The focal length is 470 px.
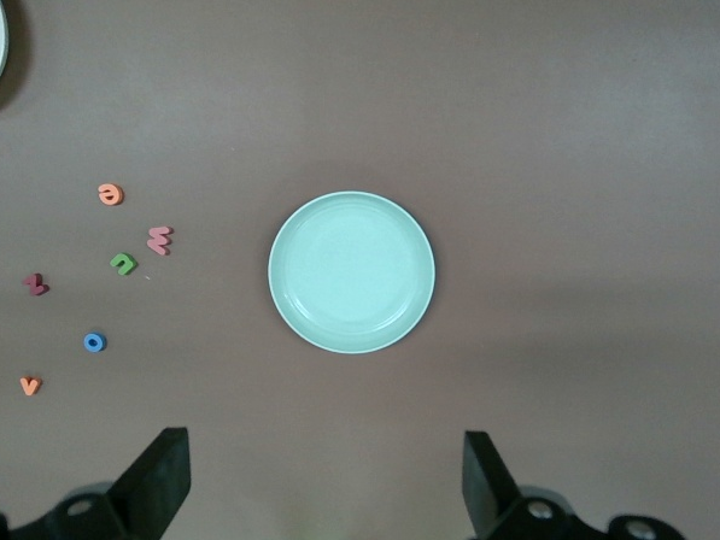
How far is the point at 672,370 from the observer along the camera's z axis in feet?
1.94

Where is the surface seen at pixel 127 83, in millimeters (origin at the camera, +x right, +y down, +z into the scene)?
(-274, -220, 547)

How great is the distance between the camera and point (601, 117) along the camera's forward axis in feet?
1.75

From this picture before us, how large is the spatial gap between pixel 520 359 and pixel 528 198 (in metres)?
0.20

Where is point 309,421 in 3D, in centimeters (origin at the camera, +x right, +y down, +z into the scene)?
(-6.8, 20.3, 62.5)

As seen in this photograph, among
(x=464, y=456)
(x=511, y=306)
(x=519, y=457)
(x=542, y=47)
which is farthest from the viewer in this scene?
(x=519, y=457)

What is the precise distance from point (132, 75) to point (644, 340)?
2.313 ft

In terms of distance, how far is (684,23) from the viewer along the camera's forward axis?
1.680ft

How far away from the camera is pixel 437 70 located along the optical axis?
53.1cm

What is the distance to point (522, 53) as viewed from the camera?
1.719 ft

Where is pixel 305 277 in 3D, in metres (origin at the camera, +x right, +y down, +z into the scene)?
(-0.067, 0.010, 0.579)

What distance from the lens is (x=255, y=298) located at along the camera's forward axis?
59.4cm

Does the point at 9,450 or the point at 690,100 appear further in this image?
the point at 9,450

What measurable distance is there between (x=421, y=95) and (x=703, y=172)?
1.129 feet

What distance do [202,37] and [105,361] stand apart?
42.8cm

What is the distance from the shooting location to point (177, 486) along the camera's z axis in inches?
5.60

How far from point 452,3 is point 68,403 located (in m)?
0.71

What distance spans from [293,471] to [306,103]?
19.11 inches

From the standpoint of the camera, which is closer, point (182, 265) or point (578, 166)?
point (578, 166)

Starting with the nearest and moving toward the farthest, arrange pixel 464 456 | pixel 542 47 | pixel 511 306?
pixel 464 456, pixel 542 47, pixel 511 306

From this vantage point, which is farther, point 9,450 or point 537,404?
point 9,450

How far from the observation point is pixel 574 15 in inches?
20.25

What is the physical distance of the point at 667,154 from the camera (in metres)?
0.54
